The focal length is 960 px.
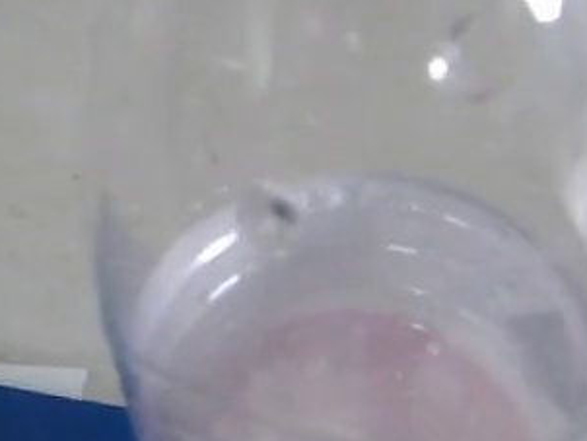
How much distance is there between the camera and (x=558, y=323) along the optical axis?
283 millimetres

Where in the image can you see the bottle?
[372,410]

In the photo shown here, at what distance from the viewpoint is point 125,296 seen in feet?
0.954

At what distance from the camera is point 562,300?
289 millimetres

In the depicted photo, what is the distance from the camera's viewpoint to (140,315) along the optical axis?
286 millimetres

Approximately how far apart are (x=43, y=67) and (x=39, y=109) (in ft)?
0.079

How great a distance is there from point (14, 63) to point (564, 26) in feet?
0.698

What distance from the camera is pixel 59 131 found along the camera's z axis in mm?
340

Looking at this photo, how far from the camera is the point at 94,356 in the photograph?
0.276 meters

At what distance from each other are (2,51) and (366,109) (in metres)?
0.135

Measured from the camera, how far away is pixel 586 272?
29.6cm

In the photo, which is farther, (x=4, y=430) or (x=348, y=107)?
(x=348, y=107)

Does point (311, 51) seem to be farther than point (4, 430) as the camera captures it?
Yes

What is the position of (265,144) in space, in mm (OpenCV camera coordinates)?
(-10, -26, 338)

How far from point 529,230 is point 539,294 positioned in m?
0.027

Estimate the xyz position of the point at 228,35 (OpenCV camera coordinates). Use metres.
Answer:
(-0.025, -0.071, 0.379)

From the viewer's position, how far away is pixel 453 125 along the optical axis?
13.58 inches
